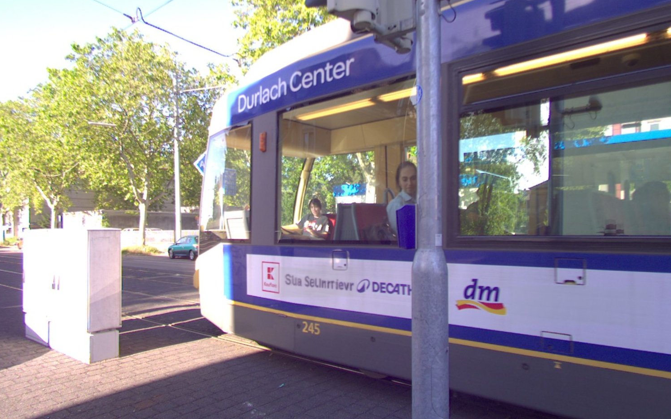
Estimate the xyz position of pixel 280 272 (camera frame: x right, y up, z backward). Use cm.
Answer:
(-50, -56, -407)

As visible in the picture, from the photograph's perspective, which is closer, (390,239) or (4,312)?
(390,239)

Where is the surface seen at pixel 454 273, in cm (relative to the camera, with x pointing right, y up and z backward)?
(81, -43, -312)

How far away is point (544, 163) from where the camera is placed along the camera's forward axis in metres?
2.78

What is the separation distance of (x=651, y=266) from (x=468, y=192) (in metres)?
1.07

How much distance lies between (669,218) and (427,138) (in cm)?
146

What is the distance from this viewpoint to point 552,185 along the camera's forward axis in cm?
279

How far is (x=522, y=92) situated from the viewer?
9.38 feet

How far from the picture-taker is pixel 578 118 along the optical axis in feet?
8.85

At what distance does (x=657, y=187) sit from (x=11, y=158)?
4771 cm

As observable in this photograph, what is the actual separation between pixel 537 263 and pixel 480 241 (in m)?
2.72

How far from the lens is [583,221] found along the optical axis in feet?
8.79

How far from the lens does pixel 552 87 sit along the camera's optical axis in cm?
281

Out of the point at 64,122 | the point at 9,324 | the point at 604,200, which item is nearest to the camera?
the point at 604,200

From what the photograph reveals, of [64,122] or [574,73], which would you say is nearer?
[574,73]

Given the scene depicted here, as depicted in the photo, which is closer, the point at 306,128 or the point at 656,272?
the point at 656,272

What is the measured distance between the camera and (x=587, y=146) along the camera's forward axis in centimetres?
267

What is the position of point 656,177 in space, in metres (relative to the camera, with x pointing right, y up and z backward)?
(1.68, 0.16, -2.47)

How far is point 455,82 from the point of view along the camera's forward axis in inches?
77.9

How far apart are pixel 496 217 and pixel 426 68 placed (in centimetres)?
389

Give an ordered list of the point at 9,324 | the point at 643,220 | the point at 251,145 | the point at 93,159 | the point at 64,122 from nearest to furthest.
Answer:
the point at 643,220 < the point at 251,145 < the point at 9,324 < the point at 64,122 < the point at 93,159

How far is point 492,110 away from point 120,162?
3622cm

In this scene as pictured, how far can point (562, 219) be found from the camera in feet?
8.91
